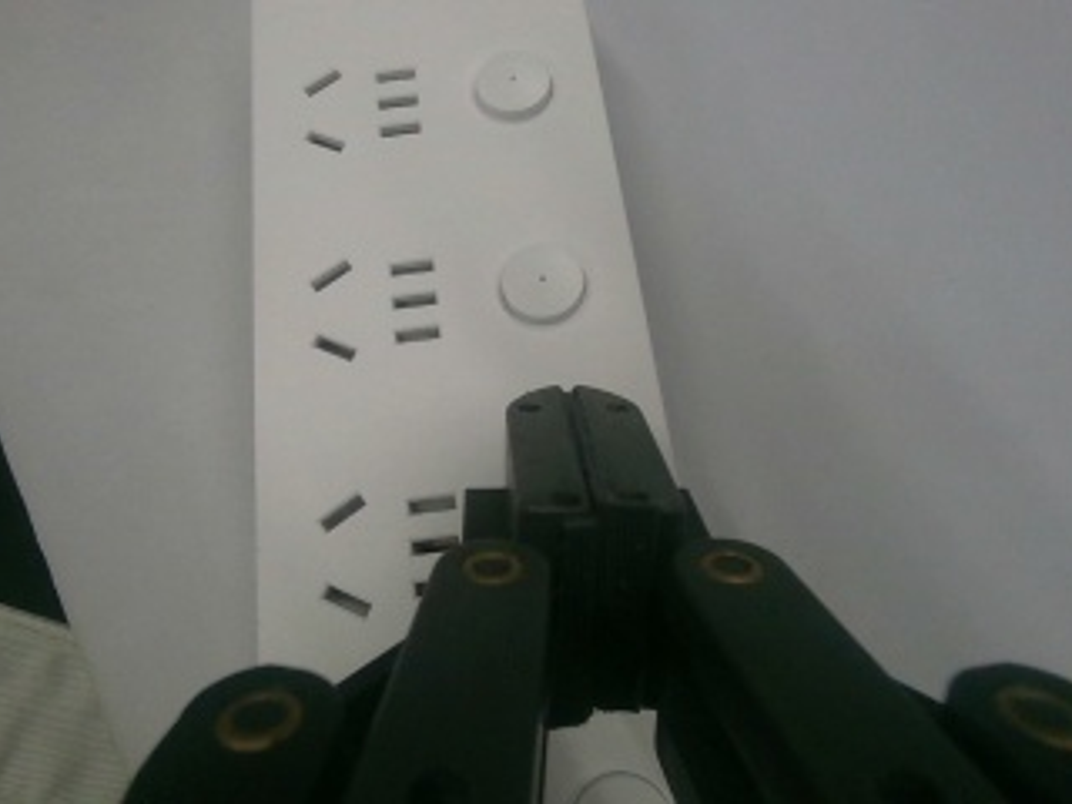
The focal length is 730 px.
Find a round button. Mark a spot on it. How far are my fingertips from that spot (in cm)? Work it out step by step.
Where the fingertips would meet: at (545, 444), depth ~ 11.2 cm
Round button: at (541, 283), depth ~ 12.5 cm
Forward = object depth - fingertip depth = 12.5 - 11.2 = 1.3 cm
Right of the fingertips ~ 0.0 cm
Down from the fingertips ~ -2.7 cm
Straight-line distance = sqrt(forward**2 + right**2 + down**2) = sqrt(1.3**2 + 0.0**2 + (-2.7)**2) = 3.0 cm
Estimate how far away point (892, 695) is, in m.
0.05
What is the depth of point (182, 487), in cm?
15.0
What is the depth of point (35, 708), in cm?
18.1
